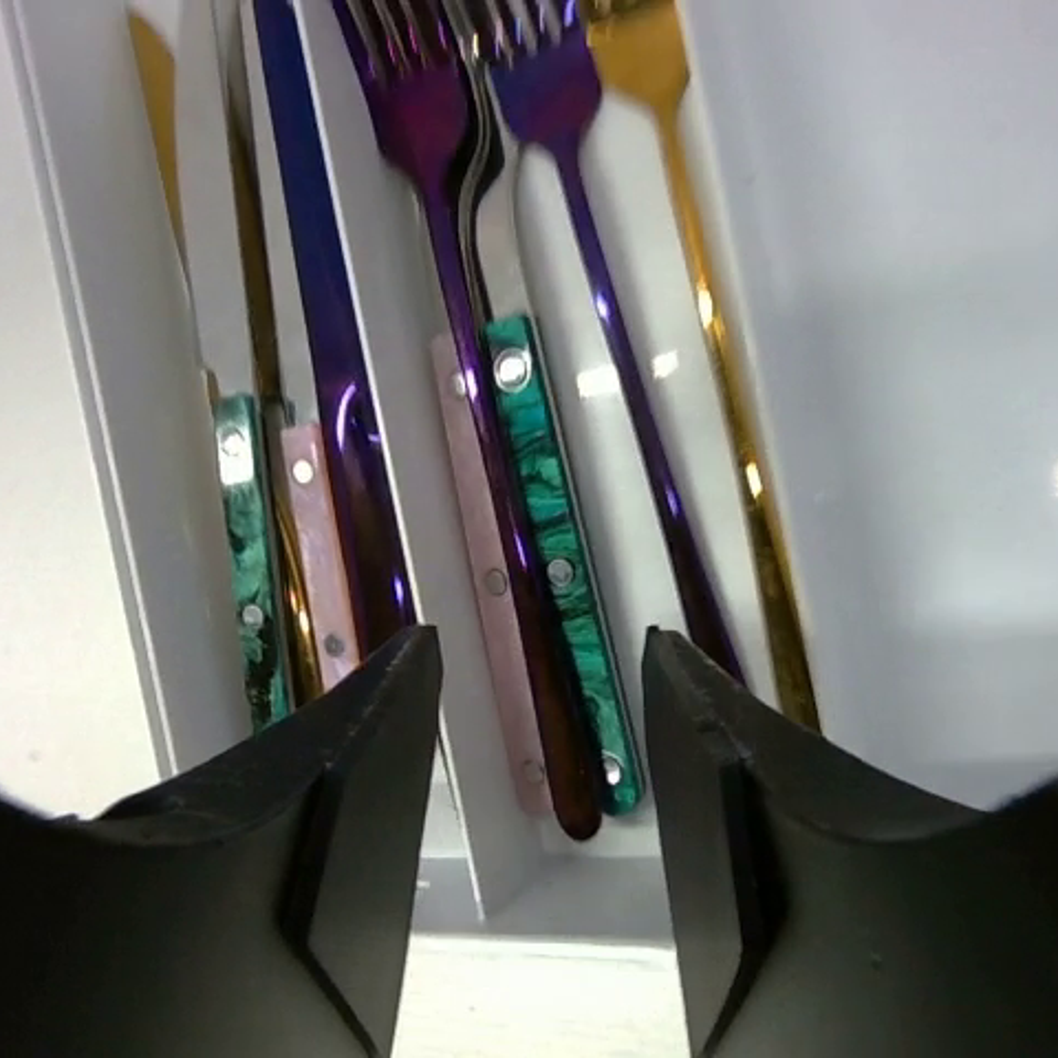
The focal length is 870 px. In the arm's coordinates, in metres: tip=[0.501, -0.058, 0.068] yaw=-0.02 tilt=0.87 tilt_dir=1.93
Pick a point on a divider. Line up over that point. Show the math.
Divider: pixel (369, 331)
Where the gripper would land: (638, 601)
Offset right in the picture ≈ -0.056 m
Offset up in the picture ≈ 0.062 m
Picture right, in the arm's axes = (cos(yaw), sin(yaw)) = (cos(-0.02), sin(-0.02)) = (1.000, -0.020)
Picture up, in the arm's axes = (-sin(yaw), cos(yaw)) = (0.020, 1.000)
Move = offset right × picture right + offset up × picture up = -0.056 × (1.000, -0.020) + 0.062 × (0.020, 1.000) = (-0.055, 0.063) m
Goal = tip + move = (0.501, -0.058) + (-0.055, 0.063) = (0.446, 0.005) m
Length of the move = √((-0.055)² + 0.063²) = 0.084 m
Lined up before the move (within 0.02 m)? 0.084 ≥ 0.02, so no
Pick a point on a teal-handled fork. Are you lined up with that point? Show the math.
Teal-handled fork: pixel (556, 530)
Where the gripper would land: (638, 601)
Offset right in the picture ≈ -0.018 m
Offset up in the picture ≈ 0.017 m
Picture right, in the arm's axes = (cos(yaw), sin(yaw)) = (cos(-0.02), sin(-0.02)) = (1.000, -0.020)
Picture up, in the arm's axes = (-sin(yaw), cos(yaw)) = (0.020, 1.000)
Move = offset right × picture right + offset up × picture up = -0.018 × (1.000, -0.020) + 0.017 × (0.020, 1.000) = (-0.018, 0.017) m
Goal = tip + move = (0.501, -0.058) + (-0.018, 0.017) = (0.483, -0.041) m
Length of the move = √((-0.018)² + 0.017²) = 0.025 m
Lined up (within 0.02 m)? 0.025 ≥ 0.02, so no
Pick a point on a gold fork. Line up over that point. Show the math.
Gold fork: pixel (721, 375)
Where the gripper would land: (638, 601)
Offset right in the picture ≈ 0.019 m
Offset up in the picture ≈ 0.050 m
Picture right, in the arm's axes = (cos(yaw), sin(yaw)) = (cos(-0.02), sin(-0.02)) = (1.000, -0.020)
Picture up, in the arm's axes = (-sin(yaw), cos(yaw)) = (0.020, 1.000)
Move = offset right × picture right + offset up × picture up = 0.019 × (1.000, -0.020) + 0.050 × (0.020, 1.000) = (0.020, 0.050) m
Goal = tip + move = (0.501, -0.058) + (0.020, 0.050) = (0.521, -0.008) m
Length of the move = √(0.020² + 0.050²) = 0.054 m
Lined up before the move (within 0.02 m)? 0.054 ≥ 0.02, so no
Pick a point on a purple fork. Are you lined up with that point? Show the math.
Purple fork: pixel (479, 419)
Where the gripper would land: (638, 601)
Offset right in the picture ≈ -0.036 m
Offset up in the picture ≈ 0.042 m
Picture right, in the arm's axes = (cos(yaw), sin(yaw)) = (cos(-0.02), sin(-0.02)) = (1.000, -0.020)
Picture up, in the arm's axes = (-sin(yaw), cos(yaw)) = (0.020, 1.000)
Move = offset right × picture right + offset up × picture up = -0.036 × (1.000, -0.020) + 0.042 × (0.020, 1.000) = (-0.035, 0.043) m
Goal = tip + move = (0.501, -0.058) + (-0.035, 0.043) = (0.466, -0.015) m
Length of the move = √((-0.035)² + 0.043²) = 0.055 m
Lined up (within 0.02 m)? 0.055 ≥ 0.02, so no
